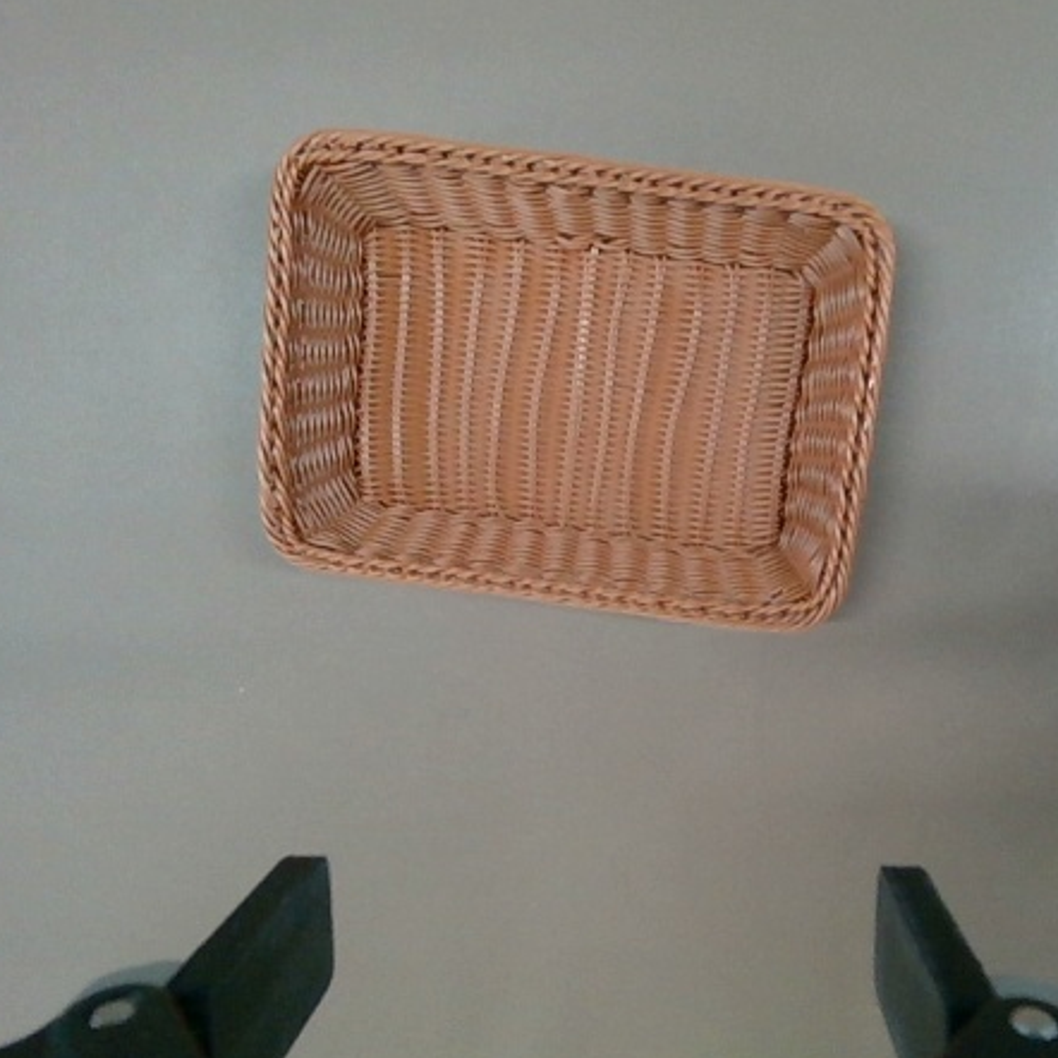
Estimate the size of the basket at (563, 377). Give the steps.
Real span ≈ 34.5 cm
Edge pixels: (265, 340), (873, 421)
Apparent span = √((873 - 265)² + (421 - 340)²) = 613 px
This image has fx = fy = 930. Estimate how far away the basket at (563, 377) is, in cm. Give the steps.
Distance = focal length · real span / apparent span = 930 · 34.5 / 613 = 52.3 cm
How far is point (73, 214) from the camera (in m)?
0.568
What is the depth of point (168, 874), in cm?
64.6
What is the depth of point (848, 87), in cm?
54.6
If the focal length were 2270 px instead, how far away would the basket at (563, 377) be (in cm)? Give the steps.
Distance = focal length · real span / apparent span = 2270 · 34.5 / 613 = 127.8 cm
